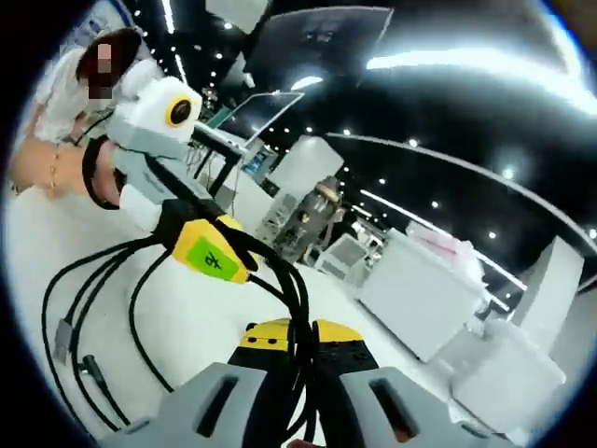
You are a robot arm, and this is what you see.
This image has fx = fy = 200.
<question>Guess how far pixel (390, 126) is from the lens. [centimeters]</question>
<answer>301.6 cm</answer>
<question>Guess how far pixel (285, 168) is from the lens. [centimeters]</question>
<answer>469.4 cm</answer>
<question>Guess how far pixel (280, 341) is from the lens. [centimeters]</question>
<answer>7.6 cm</answer>
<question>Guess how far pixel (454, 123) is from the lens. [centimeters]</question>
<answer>188.5 cm</answer>
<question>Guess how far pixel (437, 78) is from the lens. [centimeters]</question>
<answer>147.6 cm</answer>
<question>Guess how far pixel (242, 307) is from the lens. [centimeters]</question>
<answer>23.7 cm</answer>
